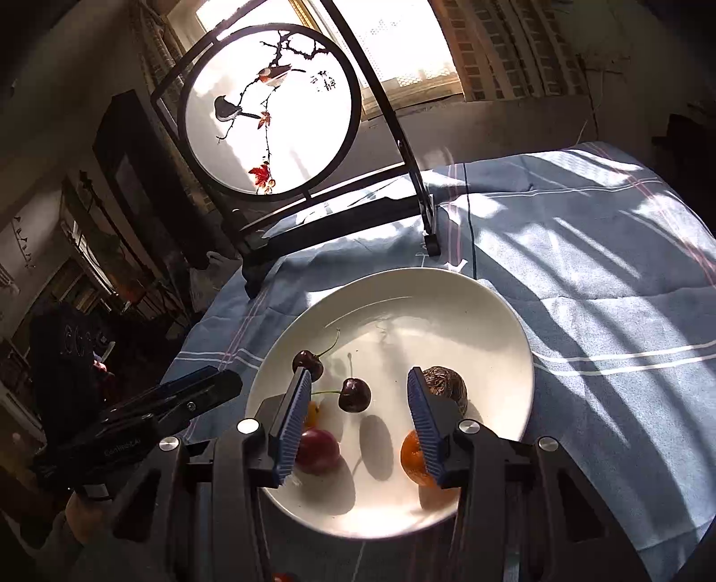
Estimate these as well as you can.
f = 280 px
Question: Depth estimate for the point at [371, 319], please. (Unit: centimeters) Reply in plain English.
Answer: From the lens, the point at [371, 319] is about 30 cm away.

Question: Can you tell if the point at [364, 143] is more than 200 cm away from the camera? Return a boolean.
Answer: False

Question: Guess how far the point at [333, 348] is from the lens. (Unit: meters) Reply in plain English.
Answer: The point at [333, 348] sits 0.30 m from the camera.

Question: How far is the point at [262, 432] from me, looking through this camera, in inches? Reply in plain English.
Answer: The depth of the point at [262, 432] is 3 in.

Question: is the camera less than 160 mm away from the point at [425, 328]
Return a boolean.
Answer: False

